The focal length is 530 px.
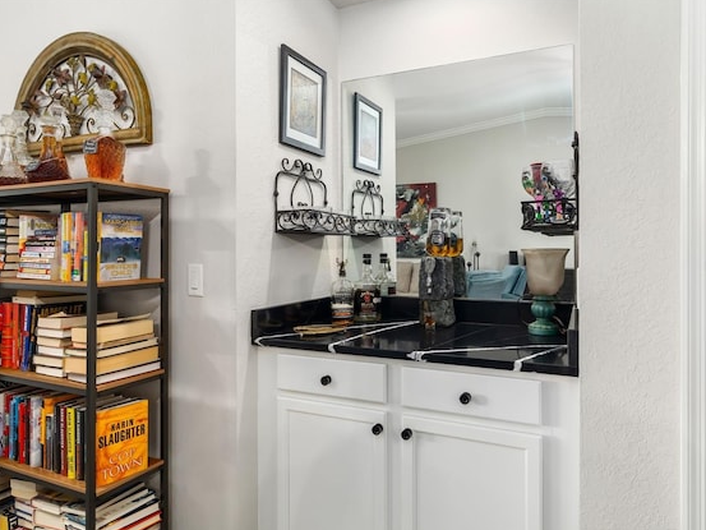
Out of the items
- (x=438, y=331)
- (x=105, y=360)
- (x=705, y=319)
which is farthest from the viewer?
(x=438, y=331)

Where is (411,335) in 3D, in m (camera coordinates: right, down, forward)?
(0.22, 0.26, 2.00)

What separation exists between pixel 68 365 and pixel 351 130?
156 cm

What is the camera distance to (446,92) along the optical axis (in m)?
2.33

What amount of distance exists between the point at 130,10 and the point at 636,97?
1.78 meters

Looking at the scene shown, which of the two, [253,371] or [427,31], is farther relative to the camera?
[427,31]

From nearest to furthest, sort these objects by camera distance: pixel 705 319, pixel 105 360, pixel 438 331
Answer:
1. pixel 705 319
2. pixel 105 360
3. pixel 438 331

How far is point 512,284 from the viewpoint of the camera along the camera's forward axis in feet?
7.29

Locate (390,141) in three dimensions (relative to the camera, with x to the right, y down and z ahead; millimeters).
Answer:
(171, -573, 2464)

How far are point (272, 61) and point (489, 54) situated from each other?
0.91m

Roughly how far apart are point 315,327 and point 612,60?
1330mm

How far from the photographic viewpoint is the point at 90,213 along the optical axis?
5.48 feet

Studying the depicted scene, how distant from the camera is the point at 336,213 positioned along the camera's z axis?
2.20 m

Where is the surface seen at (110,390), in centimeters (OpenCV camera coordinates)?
(-80, 41, 174)

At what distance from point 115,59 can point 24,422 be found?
1.39 metres

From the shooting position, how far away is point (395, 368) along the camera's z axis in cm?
172

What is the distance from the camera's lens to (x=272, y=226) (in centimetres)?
207

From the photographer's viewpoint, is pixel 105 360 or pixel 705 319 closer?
pixel 705 319

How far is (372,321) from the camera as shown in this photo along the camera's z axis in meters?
2.34

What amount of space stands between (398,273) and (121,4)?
1.57 m

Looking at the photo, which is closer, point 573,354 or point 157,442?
point 573,354

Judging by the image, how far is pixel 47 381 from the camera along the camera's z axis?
5.88ft

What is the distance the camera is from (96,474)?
1.69 metres
